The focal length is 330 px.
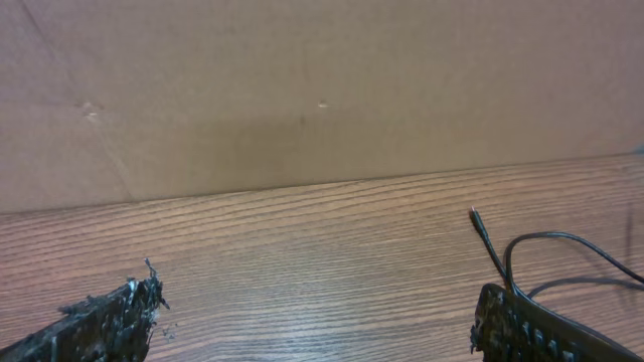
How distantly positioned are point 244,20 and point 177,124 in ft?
0.364

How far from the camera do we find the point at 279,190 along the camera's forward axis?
37.4 cm

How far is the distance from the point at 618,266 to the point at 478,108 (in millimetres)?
221

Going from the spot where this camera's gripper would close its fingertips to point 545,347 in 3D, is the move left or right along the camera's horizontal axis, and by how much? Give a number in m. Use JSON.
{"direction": "right", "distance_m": 0.048}

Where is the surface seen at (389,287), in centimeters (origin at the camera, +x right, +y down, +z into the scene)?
(6.8, 10.3, 31.1)

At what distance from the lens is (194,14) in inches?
8.81

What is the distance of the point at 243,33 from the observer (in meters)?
0.240

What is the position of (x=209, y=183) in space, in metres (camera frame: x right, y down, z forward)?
(-0.118, 0.004, 0.352)

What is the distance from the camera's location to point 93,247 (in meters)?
0.315

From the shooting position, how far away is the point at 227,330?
0.277 meters

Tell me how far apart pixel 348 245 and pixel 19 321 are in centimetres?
29.3

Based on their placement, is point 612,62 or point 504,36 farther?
point 612,62

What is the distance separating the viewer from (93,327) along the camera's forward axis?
68 millimetres

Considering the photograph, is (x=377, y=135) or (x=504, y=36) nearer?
(x=504, y=36)

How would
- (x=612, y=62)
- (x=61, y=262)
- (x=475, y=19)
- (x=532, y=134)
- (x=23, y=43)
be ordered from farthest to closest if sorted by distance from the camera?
1. (x=532, y=134)
2. (x=612, y=62)
3. (x=61, y=262)
4. (x=475, y=19)
5. (x=23, y=43)

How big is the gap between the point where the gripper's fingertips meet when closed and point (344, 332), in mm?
214

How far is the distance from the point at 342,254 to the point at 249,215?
10.8 centimetres

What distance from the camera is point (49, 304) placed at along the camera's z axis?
11.04 inches

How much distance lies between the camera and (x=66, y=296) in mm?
285

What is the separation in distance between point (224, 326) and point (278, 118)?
0.191 m

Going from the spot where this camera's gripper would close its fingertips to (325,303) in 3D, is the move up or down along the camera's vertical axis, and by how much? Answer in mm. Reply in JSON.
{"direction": "down", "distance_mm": 78}

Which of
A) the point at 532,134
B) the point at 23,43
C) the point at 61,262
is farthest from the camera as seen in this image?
the point at 532,134

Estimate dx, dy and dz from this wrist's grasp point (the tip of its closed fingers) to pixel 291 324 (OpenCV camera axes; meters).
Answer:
(-0.024, 0.092, 0.190)

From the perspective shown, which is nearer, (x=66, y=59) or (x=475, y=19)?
(x=66, y=59)

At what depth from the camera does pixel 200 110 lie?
0.282 meters

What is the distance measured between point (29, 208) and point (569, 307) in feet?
1.774

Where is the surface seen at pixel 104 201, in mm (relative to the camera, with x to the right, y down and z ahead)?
(-226, 23, 341)
